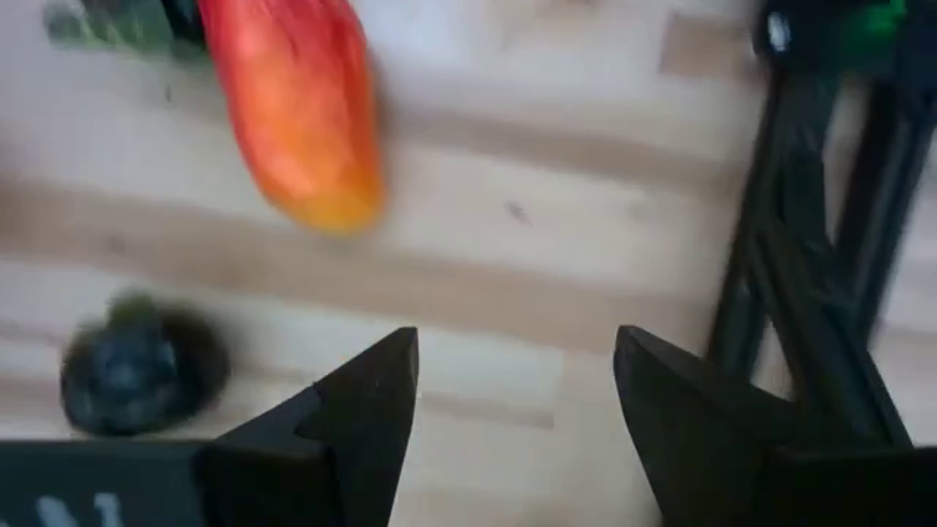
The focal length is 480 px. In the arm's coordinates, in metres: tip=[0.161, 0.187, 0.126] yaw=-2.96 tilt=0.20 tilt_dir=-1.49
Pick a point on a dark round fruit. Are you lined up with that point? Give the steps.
Dark round fruit: at (144, 368)
Spot straight below the gripper: (490, 256)
Gap right in the image ≈ -0.150 m
Gap up in the image ≈ -0.040 m
Image right, in the arm's axes = (cos(yaw), sin(yaw)) = (cos(-2.96), sin(-2.96)) = (-0.984, -0.181)
Image up, in the arm's axes = (-sin(yaw), cos(yaw)) = (0.181, -0.984)
Move = gap right × image right + gap up × image up = -0.150 × (-0.984, -0.181) + (-0.040) × (0.181, -0.984) = (0.140, 0.067) m
Target = tip + move = (0.161, 0.187) + (0.140, 0.067) = (0.301, 0.254) m
Length of the move = √(0.140² + 0.067²) = 0.155 m
Lined up (within 0.02 m)? 0.155 ≥ 0.02, so no
